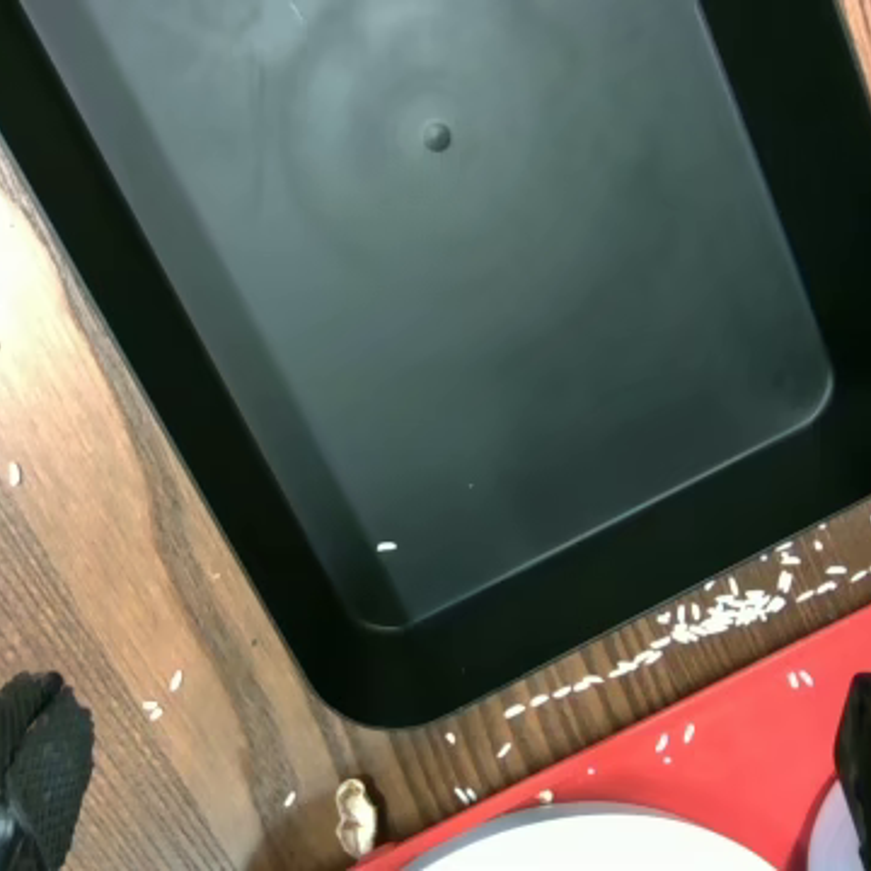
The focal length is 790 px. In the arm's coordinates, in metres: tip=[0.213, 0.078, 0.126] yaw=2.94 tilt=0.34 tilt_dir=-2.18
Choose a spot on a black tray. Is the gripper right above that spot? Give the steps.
Black tray: at (497, 255)
Where the gripper would land: (393, 487)
Gap right in the image ≈ 0.029 m
Gap up in the image ≈ 0.067 m
Image right, in the arm's axes = (cos(yaw), sin(yaw)) = (cos(2.94), sin(2.94)) = (-0.980, 0.200)
Image up, in the arm's axes = (-sin(yaw), cos(yaw)) = (-0.200, -0.980)
Move = gap right * image right + gap up * image up = 0.029 * (-0.980, 0.200) + 0.067 * (-0.200, -0.980) = (-0.042, -0.060) m
Goal = tip + move = (0.213, 0.078) + (-0.042, -0.060) = (0.171, 0.018) m
Distance to move = sqrt((-0.042)^2 + (-0.060)^2) = 0.073 m
Lined up (within 0.02 m)? 0.073 >= 0.02, so no
